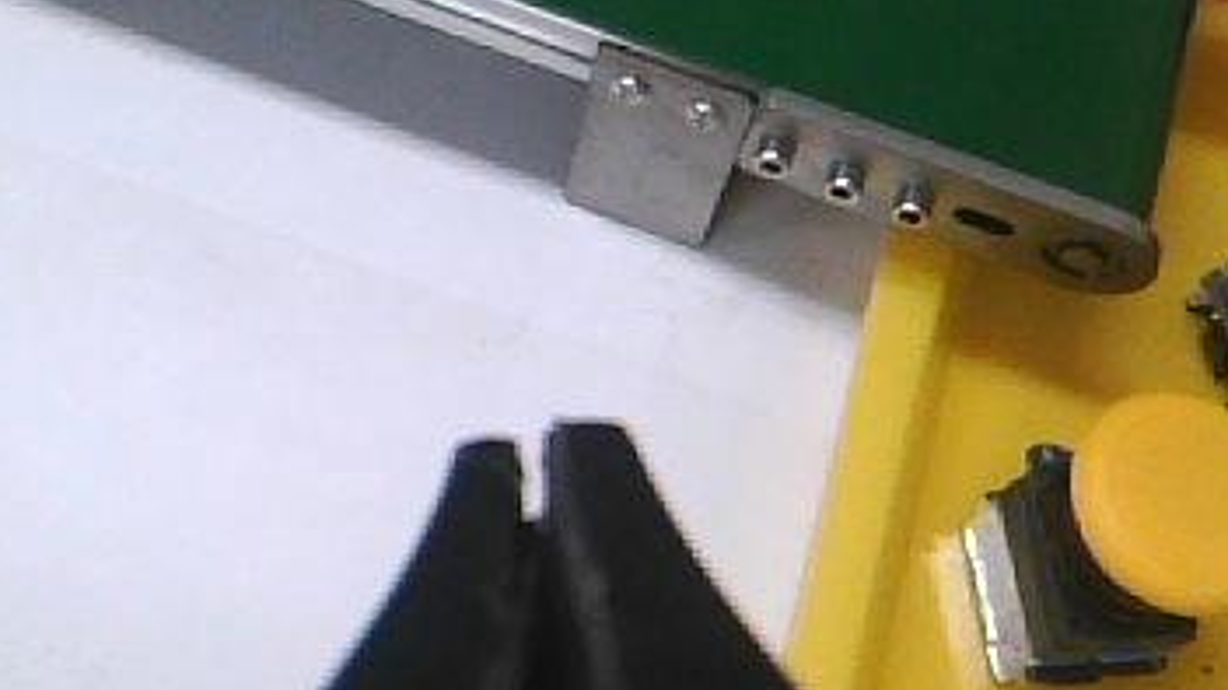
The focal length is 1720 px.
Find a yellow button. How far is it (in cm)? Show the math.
Location: (1184, 502)
Edges: (1184, 397), (1184, 614)
Span in pixels = 614 - 397 = 217 px
Real span: about 3.6 cm
Depth = focal length * real span / span in pixels = 1720 * 3.6 / 217 = 28.5 cm
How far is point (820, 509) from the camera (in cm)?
33.5
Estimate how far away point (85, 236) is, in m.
0.381
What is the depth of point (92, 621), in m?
0.342
